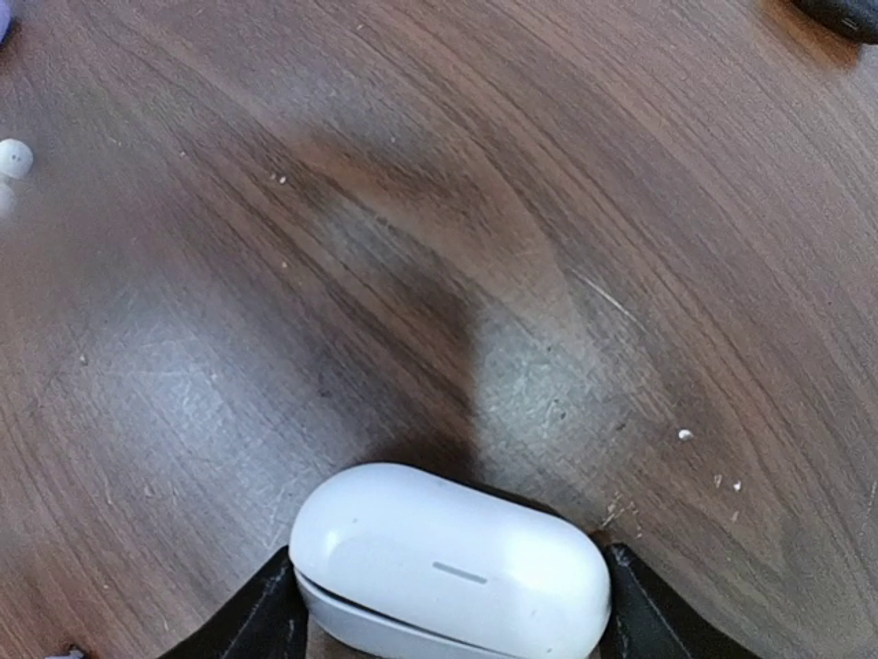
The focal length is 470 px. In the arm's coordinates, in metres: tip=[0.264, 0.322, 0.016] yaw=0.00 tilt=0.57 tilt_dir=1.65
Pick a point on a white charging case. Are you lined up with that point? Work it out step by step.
White charging case: pixel (419, 566)
Going straight down, the gripper lands at: (453, 575)
Offset right in the image ≈ -0.005 m
Offset up in the image ≈ 0.010 m
Image right, in the arm's axes = (cos(yaw), sin(yaw)) = (cos(0.00), sin(0.00)) = (1.000, 0.000)
Image up, in the arm's axes = (-sin(yaw), cos(yaw)) = (0.000, 1.000)
Move = offset right × image right + offset up × image up = -0.005 × (1.000, 0.000) + 0.010 × (0.000, 1.000) = (-0.005, 0.010) m
Target = tip + move = (0.264, 0.322) + (-0.005, 0.010) = (0.259, 0.332) m
Length of the move = √((-0.005)² + 0.010²) = 0.011 m
Lined up (within 0.02 m)? 0.011 < 0.02, so yes
